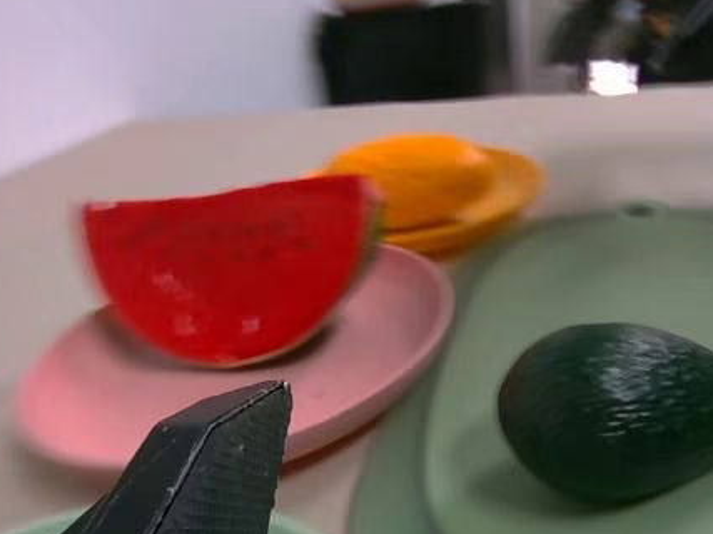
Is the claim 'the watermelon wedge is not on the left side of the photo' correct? No.
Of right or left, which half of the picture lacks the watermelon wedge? Right.
